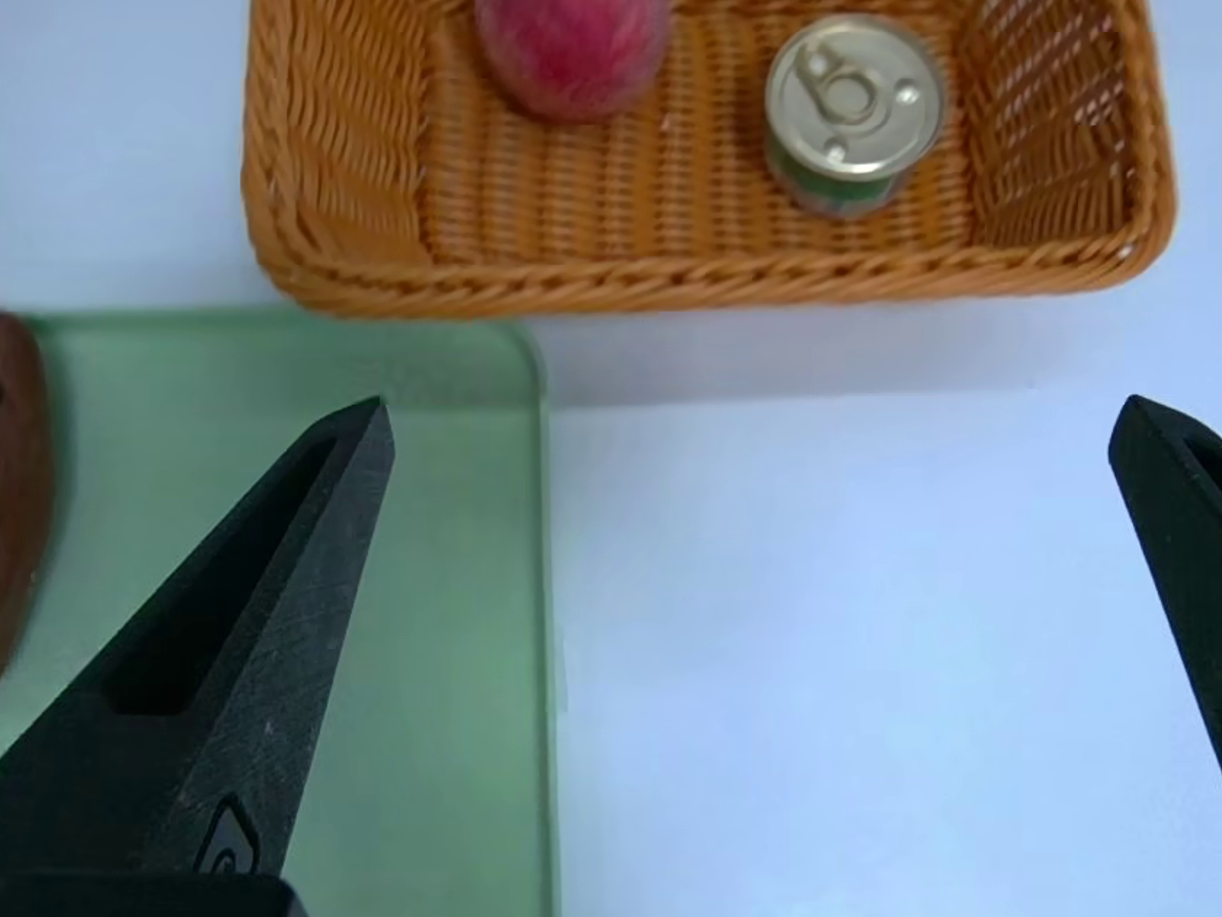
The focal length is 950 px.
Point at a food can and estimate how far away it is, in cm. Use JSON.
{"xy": [856, 101], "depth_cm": 34.7}
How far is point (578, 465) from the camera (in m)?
0.364
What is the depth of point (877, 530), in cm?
36.4
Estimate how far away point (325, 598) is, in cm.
9.6
